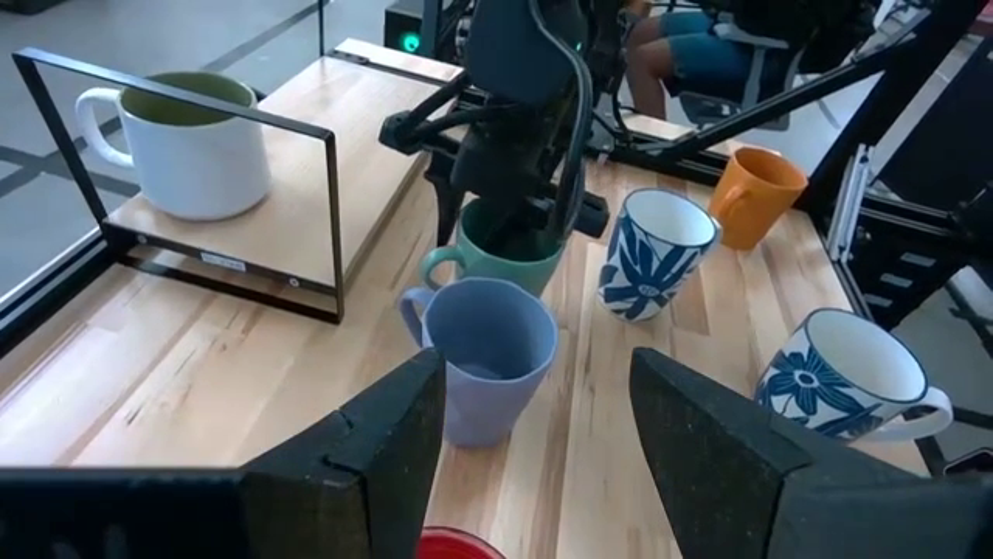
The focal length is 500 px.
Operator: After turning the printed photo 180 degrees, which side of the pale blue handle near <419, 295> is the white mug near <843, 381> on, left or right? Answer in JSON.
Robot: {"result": "left"}
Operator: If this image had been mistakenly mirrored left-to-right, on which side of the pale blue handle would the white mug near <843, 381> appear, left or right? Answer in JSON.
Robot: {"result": "left"}
